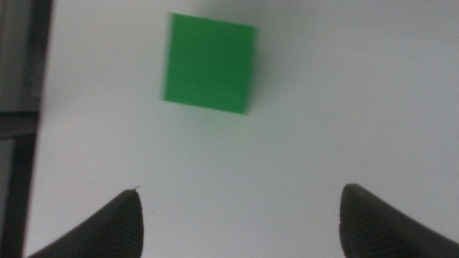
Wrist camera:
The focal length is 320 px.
<question>Would the green cube remain out ahead of the end effector after it moves 5.1 cm forward?</question>
<answer>Yes.</answer>
<question>Do I correct left or right to get aligned with the green cube?</question>
<answer>Left.</answer>
<question>I'd like to know the vertical offset, gripper frame, from my fingers' line to the green cube. Measure in cm.</question>
<answer>Up by 3.7 cm.</answer>
